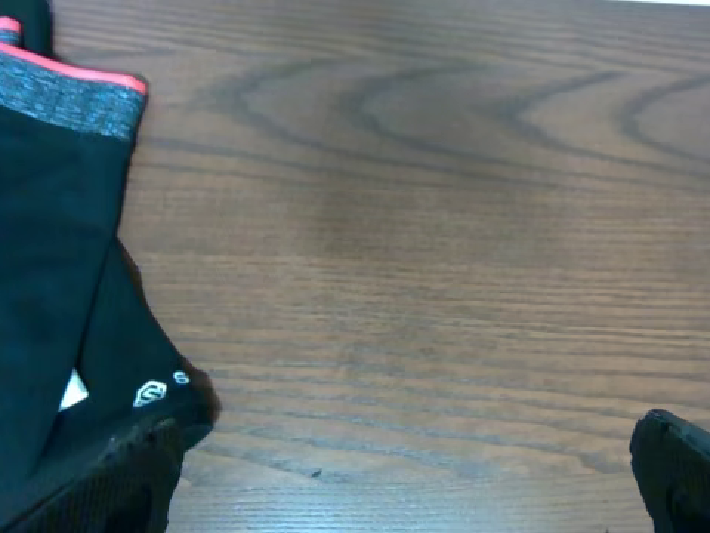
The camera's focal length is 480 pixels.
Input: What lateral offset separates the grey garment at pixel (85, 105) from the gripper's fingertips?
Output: 0.211 m left
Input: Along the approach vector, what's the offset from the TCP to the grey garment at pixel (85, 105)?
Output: 0.253 m
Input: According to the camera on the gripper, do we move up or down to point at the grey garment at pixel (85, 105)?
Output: up
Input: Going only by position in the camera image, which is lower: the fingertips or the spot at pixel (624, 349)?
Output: the fingertips
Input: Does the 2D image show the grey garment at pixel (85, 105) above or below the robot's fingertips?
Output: above
